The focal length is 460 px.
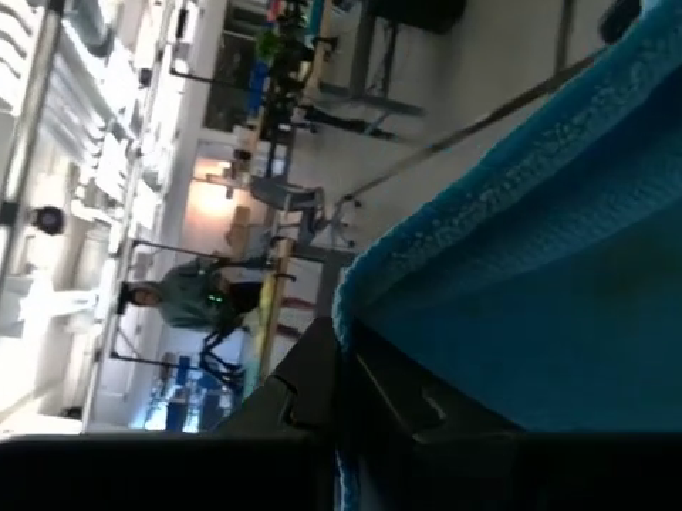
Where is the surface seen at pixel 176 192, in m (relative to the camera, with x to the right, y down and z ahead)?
(-1.654, -0.634, 4.500)

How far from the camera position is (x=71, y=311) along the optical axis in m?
4.12

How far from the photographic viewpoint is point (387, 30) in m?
3.39

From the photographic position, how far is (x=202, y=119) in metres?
4.54

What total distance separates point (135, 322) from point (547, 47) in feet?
12.70

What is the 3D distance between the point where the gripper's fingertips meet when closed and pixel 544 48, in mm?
2442

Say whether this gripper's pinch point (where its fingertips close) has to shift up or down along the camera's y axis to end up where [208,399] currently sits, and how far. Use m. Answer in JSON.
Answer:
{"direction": "down", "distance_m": 1.115}

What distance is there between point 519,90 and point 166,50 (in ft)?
11.80

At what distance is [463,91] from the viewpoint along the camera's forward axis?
9.244 feet

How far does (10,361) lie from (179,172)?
88.13 inches

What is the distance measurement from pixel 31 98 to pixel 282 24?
6.105 ft

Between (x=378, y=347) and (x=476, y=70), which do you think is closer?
(x=378, y=347)

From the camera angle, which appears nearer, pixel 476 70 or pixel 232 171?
pixel 476 70

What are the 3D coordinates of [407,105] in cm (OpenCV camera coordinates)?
(46.9, -108.7, 339.7)

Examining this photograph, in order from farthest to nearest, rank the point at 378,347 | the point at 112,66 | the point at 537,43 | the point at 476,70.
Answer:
1. the point at 112,66
2. the point at 476,70
3. the point at 537,43
4. the point at 378,347

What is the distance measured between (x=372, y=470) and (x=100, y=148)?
4783mm

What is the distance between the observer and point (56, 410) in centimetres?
411.2

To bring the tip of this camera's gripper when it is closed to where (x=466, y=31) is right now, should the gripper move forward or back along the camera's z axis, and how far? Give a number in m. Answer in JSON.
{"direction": "forward", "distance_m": 2.796}

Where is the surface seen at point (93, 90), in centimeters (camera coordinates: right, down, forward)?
(-221.8, -148.0, 392.3)

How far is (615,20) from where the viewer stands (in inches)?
19.83

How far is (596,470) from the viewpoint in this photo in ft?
0.12

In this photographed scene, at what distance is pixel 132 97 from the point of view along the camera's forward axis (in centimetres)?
432.1

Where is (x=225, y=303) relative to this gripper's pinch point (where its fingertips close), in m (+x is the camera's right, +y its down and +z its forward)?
(-0.888, 0.343, 3.332)

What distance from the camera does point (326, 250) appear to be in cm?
343.2

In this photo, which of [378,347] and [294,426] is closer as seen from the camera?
[294,426]

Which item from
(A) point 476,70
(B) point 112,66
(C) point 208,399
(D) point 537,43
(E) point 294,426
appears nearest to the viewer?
(E) point 294,426

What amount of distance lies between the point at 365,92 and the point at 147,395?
10.868ft
